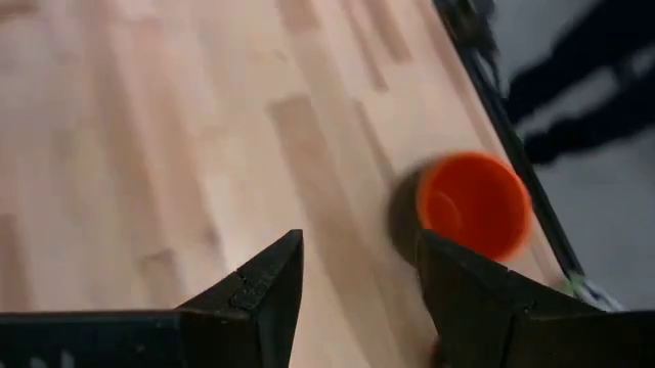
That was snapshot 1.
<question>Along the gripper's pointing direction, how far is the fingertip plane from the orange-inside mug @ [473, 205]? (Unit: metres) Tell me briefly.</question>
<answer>Around 0.182 metres forward.</answer>
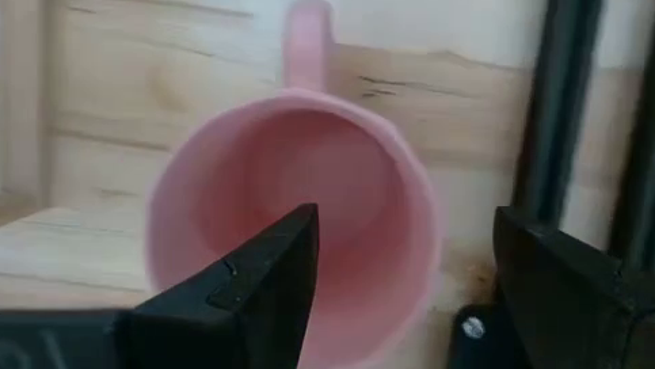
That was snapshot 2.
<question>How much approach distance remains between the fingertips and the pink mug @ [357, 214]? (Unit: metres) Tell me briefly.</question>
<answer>0.106 metres or so.</answer>
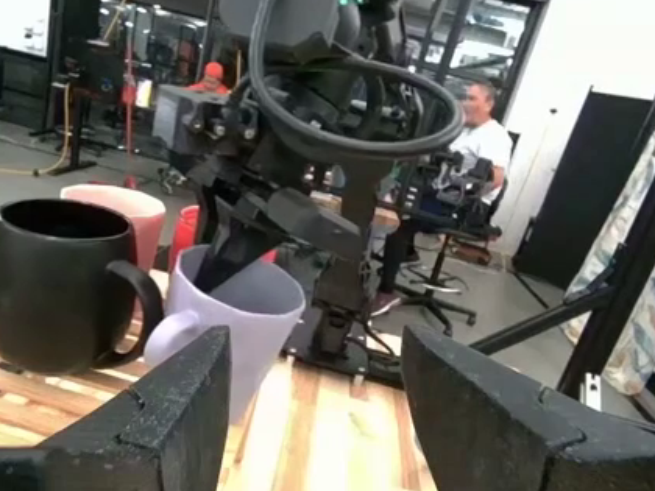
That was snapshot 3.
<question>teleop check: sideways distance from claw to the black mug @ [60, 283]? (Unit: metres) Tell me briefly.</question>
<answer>Should be 0.143 metres left.</answer>
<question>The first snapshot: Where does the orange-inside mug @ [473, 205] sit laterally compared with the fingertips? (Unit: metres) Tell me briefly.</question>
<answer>0.120 metres right, more or less.</answer>
